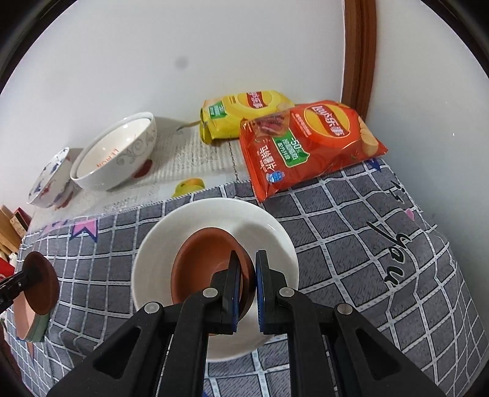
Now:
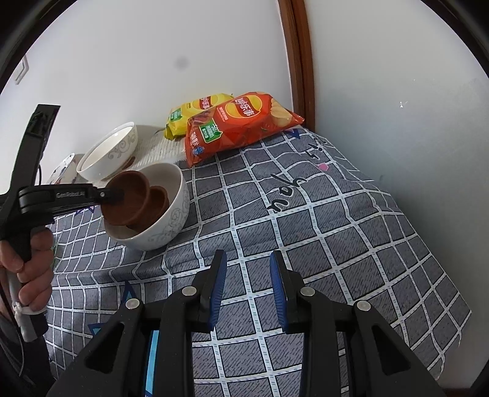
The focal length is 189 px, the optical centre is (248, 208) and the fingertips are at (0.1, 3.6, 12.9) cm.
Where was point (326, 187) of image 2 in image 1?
[426, 249]
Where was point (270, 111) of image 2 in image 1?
[361, 135]
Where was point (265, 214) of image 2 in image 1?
[385, 289]
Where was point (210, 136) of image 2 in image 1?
[292, 157]
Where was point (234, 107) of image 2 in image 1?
[317, 119]
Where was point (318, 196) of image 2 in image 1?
[423, 261]
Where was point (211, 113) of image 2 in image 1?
[286, 120]
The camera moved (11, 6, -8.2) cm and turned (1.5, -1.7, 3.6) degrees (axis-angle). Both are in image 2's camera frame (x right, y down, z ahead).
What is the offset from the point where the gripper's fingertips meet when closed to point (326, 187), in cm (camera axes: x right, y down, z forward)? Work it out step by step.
Match in image 1: (426, 249)
Lens distortion: too large to triangulate
Estimated depth: about 20.7 cm
Right of the camera: about 9.2 cm
Down from the camera: about -2.4 cm
Offset = (right, down, depth) - fingertips = (9.2, -2.4, 20.7) - (0.1, 3.6, 12.9) = (9.1, -6.0, 7.8) cm
Would closing now pinch that exact spot? no
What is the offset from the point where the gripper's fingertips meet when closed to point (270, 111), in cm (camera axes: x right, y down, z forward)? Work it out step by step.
Match in image 1: (361, 135)
Lens distortion: too large to triangulate
Estimated depth: about 28.2 cm
Right of the camera: about 3.8 cm
Down from the camera: about -16.0 cm
Offset = (right, down, depth) - fingertips = (3.8, -16.0, 28.2) - (0.1, 3.6, 12.9) = (3.7, -19.6, 15.3) cm
Would closing now pinch that exact spot? no
